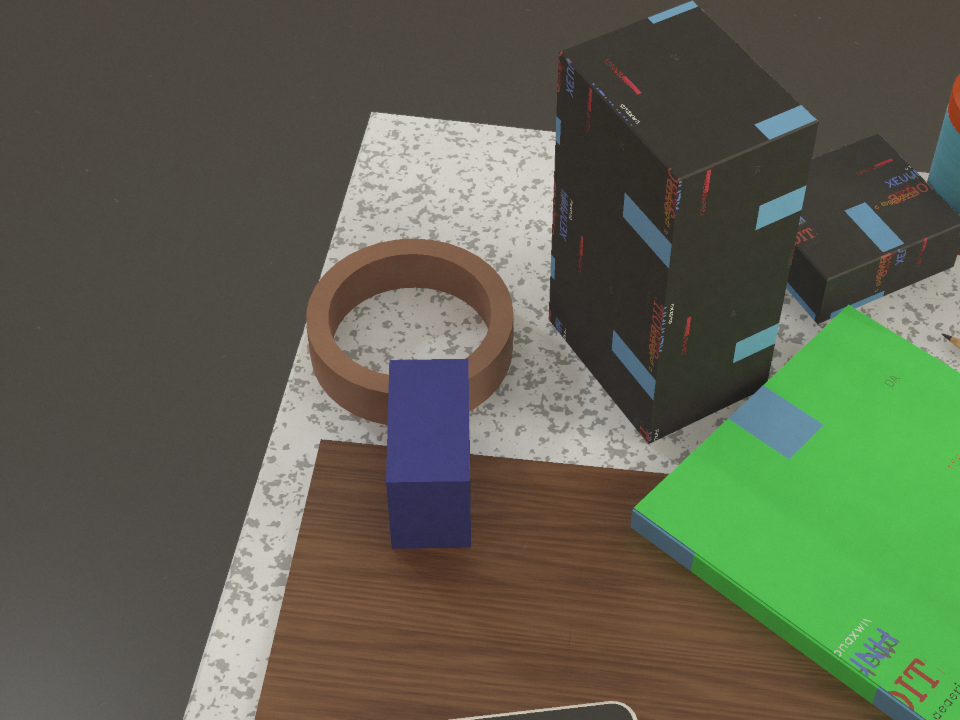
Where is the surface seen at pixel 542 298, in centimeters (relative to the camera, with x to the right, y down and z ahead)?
(3.0, -3.0, 82.4)

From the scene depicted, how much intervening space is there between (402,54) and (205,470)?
0.632 meters

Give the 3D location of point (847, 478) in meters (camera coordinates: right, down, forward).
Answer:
(0.160, 0.051, 0.734)

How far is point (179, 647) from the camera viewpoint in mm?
1491

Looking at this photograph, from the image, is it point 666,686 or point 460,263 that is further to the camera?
point 460,263

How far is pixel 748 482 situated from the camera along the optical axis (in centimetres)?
73.3

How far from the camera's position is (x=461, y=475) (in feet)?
2.273

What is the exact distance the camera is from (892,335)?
78.6cm

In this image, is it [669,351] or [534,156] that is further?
[534,156]

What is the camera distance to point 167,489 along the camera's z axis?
160.0cm

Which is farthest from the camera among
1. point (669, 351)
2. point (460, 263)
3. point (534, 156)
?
point (534, 156)

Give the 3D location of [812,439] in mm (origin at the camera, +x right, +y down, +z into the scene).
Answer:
(147, 35, 748)

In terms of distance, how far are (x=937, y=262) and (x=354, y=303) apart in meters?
0.285

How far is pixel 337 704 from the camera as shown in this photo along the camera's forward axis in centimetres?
68.1

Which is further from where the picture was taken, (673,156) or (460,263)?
(460,263)

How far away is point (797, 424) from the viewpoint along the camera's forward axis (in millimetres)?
753

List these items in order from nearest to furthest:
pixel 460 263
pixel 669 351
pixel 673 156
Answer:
pixel 673 156 → pixel 669 351 → pixel 460 263

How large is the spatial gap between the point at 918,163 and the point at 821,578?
1.265 meters

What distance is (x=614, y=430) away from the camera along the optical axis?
2.532ft

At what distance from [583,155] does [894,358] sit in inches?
7.27

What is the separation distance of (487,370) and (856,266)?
7.15 inches

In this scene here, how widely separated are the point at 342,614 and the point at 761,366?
222 mm

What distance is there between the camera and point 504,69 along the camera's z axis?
6.512 feet
